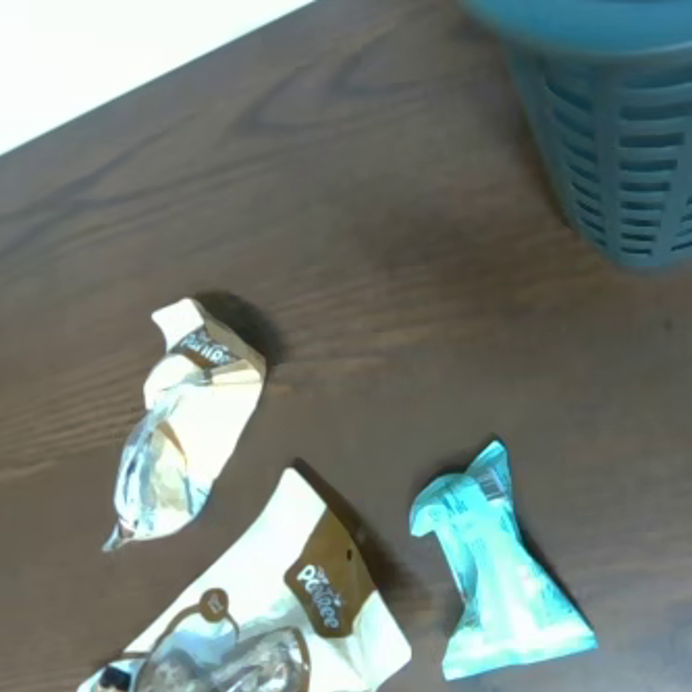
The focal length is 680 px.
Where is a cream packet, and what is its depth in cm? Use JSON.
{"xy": [204, 383], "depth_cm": 47.6}
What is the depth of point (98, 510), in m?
0.542
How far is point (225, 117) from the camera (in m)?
0.607
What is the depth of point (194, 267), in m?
0.573
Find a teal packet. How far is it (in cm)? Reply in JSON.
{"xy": [524, 626], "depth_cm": 37.5}
